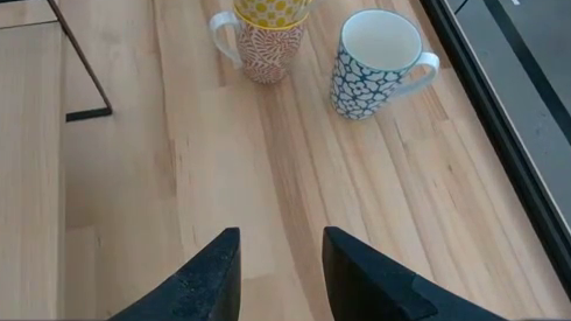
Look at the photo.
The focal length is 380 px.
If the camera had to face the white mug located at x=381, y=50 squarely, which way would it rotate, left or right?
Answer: right
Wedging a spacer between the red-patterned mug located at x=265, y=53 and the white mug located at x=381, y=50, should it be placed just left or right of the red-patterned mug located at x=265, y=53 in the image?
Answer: right
